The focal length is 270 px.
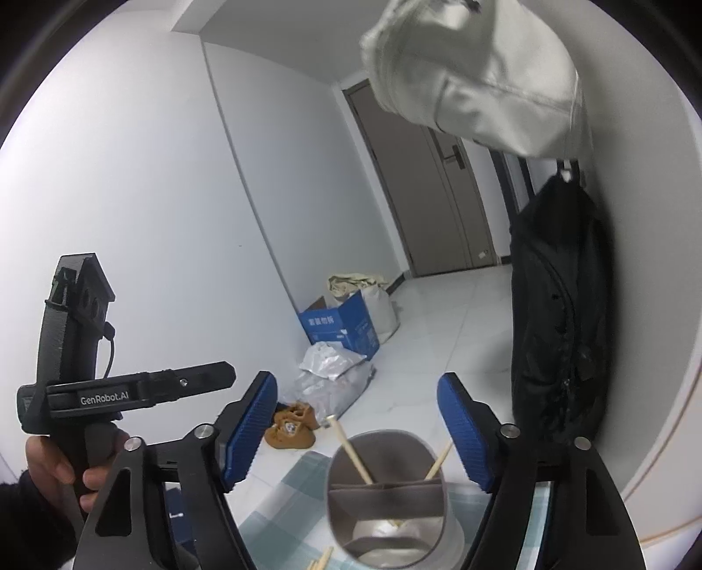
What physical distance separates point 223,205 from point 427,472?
1.332 metres

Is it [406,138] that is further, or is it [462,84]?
[406,138]

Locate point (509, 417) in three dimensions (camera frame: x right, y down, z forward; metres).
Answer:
(0.517, 0.389, 0.775)

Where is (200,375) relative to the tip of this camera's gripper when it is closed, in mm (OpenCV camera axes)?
(-102, 8, 18)

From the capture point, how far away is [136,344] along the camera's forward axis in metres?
0.762

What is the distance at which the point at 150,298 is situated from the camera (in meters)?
0.827

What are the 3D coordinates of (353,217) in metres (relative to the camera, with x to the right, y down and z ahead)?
(-0.049, -0.676, 2.040)

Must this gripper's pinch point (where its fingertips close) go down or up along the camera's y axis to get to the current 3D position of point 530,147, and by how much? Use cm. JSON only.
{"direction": "up", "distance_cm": 17.4}

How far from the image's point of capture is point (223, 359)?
1.072 m

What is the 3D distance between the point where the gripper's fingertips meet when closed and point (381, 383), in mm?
1181

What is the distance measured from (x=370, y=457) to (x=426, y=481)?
6.0 centimetres

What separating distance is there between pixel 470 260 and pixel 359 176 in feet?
4.044

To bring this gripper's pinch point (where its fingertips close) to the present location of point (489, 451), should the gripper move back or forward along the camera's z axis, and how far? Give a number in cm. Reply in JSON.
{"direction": "back", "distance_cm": 6.2}

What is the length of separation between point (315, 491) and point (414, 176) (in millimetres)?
2362

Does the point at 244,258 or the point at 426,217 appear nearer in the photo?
the point at 244,258

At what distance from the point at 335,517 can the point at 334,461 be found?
58 millimetres

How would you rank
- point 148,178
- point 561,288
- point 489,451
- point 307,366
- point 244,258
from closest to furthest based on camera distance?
1. point 489,451
2. point 561,288
3. point 148,178
4. point 244,258
5. point 307,366

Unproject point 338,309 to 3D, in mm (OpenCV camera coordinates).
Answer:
(-103, 26, 1317)

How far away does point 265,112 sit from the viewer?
1.362m

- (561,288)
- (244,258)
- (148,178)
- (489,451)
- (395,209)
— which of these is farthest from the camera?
(395,209)

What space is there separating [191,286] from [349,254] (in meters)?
1.189

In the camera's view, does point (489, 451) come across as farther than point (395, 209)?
No

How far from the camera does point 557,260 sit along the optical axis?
233 mm

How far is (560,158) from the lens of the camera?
0.552 feet

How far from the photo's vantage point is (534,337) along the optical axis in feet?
0.886

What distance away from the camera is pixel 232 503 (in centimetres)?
76.4

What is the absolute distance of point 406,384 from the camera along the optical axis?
3.893ft
